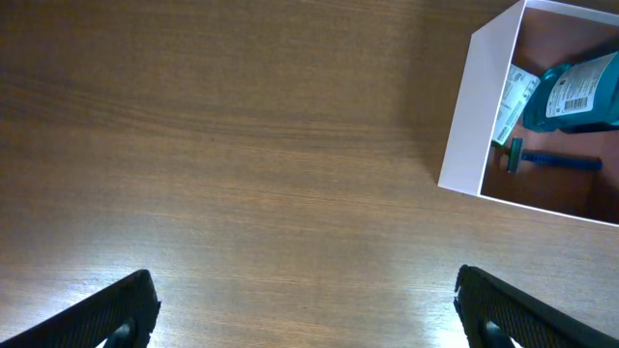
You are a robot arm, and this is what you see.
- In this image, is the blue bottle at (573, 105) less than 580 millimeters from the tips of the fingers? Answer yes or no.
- yes
